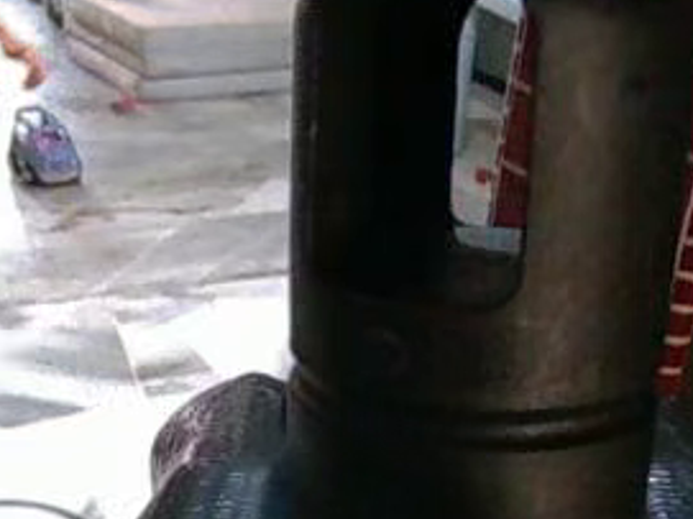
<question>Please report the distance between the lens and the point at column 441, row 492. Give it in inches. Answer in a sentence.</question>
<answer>Seen from the camera, the point at column 441, row 492 lies at a depth of 2.3 in.</answer>
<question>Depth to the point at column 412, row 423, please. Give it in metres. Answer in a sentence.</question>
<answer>The camera sees the point at column 412, row 423 at a depth of 0.059 m.</answer>
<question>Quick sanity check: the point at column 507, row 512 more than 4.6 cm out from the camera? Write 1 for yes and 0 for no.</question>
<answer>1</answer>
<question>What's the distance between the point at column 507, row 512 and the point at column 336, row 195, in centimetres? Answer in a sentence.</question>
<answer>The straight-line distance between the point at column 507, row 512 and the point at column 336, row 195 is 2.1 cm.</answer>
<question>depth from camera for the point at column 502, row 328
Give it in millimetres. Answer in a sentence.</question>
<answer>The point at column 502, row 328 sits 57 mm from the camera.</answer>
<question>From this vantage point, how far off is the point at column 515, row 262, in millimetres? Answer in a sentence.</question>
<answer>Measured from the camera, the point at column 515, row 262 is 58 mm away.</answer>
